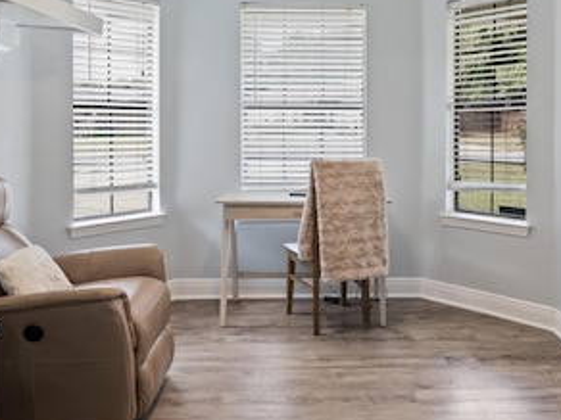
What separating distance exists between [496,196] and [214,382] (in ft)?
7.31

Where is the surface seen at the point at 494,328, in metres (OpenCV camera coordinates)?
(1.37, 0.75, 3.84)

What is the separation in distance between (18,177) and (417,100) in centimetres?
272

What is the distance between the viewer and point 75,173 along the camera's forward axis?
13.6 feet

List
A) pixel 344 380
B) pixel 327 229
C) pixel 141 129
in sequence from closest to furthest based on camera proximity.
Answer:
1. pixel 344 380
2. pixel 327 229
3. pixel 141 129

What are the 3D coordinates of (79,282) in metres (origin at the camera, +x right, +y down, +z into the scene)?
(-0.99, 0.35, 3.23)

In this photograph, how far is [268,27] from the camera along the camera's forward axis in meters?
4.43

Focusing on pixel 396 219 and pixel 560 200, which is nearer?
pixel 560 200

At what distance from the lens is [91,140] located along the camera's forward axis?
4183 millimetres

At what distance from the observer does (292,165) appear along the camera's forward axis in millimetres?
4592

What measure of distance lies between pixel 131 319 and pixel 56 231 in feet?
5.47

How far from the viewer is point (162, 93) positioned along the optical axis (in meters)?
4.45

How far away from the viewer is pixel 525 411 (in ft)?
9.04

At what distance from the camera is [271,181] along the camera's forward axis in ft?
15.2

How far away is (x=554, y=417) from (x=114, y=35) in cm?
351

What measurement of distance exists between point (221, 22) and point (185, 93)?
59 centimetres

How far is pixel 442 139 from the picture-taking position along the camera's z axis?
426cm

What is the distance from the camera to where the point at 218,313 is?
4.31 m

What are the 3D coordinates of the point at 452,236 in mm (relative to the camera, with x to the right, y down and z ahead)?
(1249, 187, 4320)

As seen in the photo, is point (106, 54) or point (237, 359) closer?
point (237, 359)

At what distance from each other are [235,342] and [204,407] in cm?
82

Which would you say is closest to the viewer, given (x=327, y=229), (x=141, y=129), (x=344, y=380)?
(x=344, y=380)

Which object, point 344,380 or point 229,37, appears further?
point 229,37
